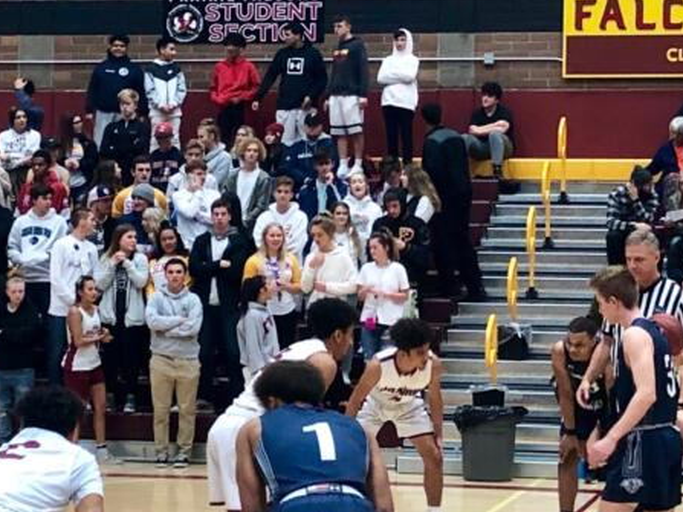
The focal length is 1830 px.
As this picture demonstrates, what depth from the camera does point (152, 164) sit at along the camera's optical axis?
21.5 m

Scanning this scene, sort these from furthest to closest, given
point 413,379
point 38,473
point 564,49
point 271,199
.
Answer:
point 564,49, point 271,199, point 413,379, point 38,473

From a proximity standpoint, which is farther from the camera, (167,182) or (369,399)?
(167,182)

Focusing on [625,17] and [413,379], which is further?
[625,17]

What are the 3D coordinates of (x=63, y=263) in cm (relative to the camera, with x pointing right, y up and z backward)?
(-277, -8, -1843)

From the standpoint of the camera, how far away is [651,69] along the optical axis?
23553mm

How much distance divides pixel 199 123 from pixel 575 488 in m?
13.0

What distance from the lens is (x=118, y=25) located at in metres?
25.0

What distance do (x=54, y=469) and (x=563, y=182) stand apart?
17.4 m

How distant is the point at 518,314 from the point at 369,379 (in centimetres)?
997

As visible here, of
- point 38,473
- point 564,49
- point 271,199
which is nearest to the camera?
point 38,473

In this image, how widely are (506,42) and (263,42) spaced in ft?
10.5

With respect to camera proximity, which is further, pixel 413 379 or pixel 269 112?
pixel 269 112

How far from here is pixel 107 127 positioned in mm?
22590

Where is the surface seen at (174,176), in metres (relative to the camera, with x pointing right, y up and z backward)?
(-1.83, 0.87, -20.41)

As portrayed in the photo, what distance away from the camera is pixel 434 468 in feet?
41.0

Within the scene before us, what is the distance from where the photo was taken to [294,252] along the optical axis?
60.6 ft

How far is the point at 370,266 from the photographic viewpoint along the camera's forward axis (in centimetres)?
1764

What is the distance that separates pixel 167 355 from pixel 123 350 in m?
1.03

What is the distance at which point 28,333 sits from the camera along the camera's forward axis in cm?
1794

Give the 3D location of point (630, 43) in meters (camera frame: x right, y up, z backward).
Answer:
(3.72, 2.73, -23.60)

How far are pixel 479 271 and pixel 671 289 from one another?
8644 mm

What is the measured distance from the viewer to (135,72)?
23242mm
